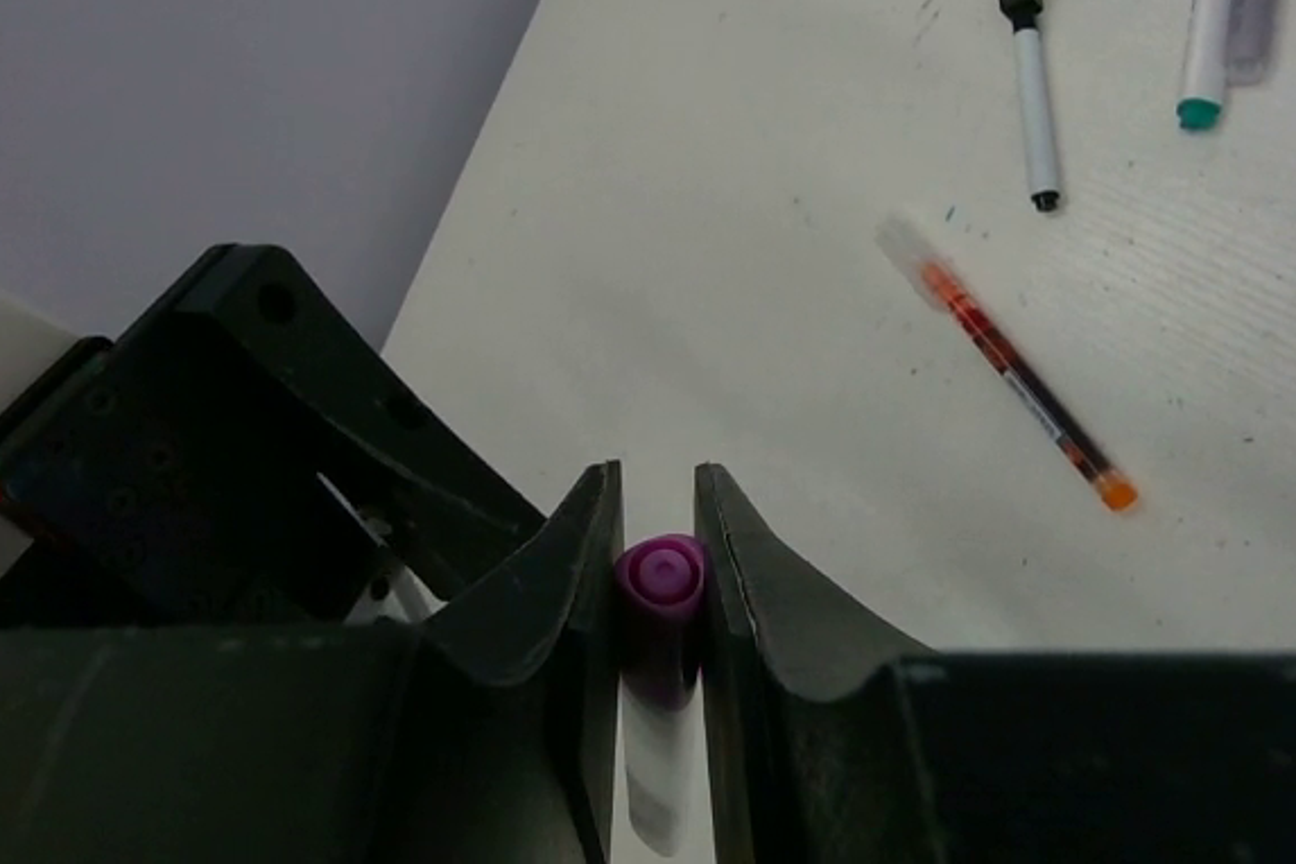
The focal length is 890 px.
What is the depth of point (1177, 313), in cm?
28.6
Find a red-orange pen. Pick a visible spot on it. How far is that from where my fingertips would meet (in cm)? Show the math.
Where the fingertips would meet: pixel (658, 442), depth: about 14.9 cm
Red-orange pen: pixel (908, 252), depth: about 36.0 cm
Ahead = object depth - fingertip depth = 36.0 - 14.9 = 21.1 cm
Right of the fingertips: about 9.9 cm
Down from the fingertips: about -5.1 cm
Distance = sqrt(ahead^2 + right^2 + down^2) = sqrt(21.1^2 + 9.9^2 + (-5.1)^2) = 23.9 cm
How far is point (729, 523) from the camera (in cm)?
10.9
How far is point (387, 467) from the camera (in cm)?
17.0
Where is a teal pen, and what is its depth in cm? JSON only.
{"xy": [1204, 73], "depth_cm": 28.4}
